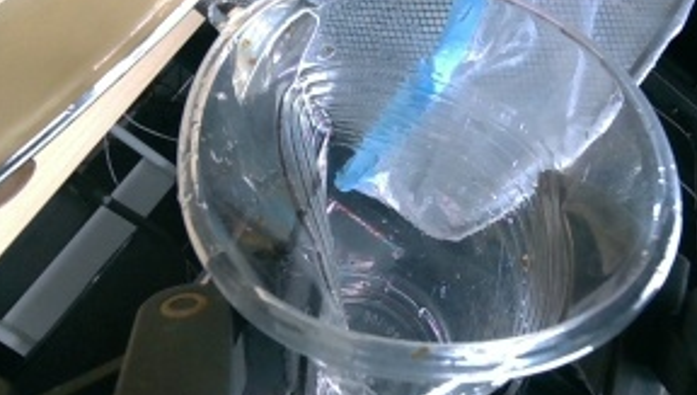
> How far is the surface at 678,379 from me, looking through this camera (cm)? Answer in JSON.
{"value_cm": 7.2}
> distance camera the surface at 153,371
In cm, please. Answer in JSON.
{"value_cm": 6.3}
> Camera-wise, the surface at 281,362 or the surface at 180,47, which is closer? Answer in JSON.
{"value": "surface at 281,362"}
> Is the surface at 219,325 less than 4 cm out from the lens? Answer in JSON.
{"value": false}
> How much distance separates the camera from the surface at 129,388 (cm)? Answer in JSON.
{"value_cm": 6.0}
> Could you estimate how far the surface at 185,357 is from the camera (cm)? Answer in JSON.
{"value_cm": 6.5}
